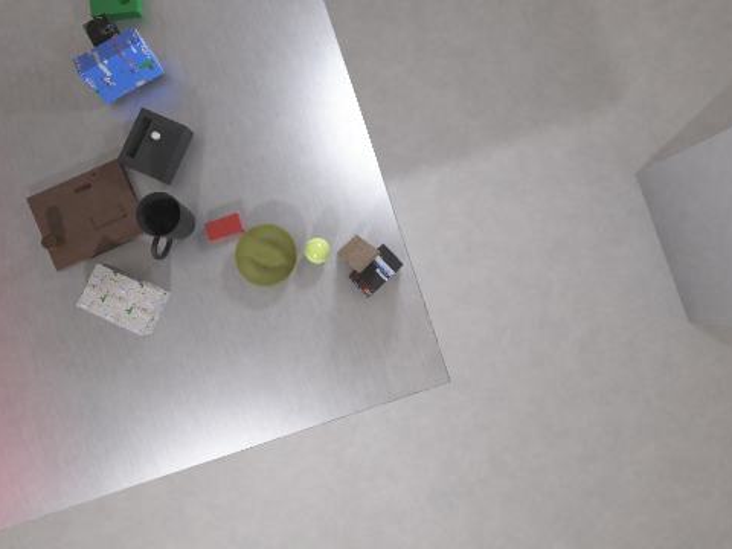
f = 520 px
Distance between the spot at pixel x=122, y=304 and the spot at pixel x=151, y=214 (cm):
17.0
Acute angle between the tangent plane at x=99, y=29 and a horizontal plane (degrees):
0
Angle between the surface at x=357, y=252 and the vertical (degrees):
29
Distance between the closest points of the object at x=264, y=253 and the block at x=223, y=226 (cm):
1.2
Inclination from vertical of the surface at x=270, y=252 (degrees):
90
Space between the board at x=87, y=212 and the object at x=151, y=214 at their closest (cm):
2.2
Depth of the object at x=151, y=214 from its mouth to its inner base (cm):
9.8
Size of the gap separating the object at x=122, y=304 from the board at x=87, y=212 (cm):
2.5
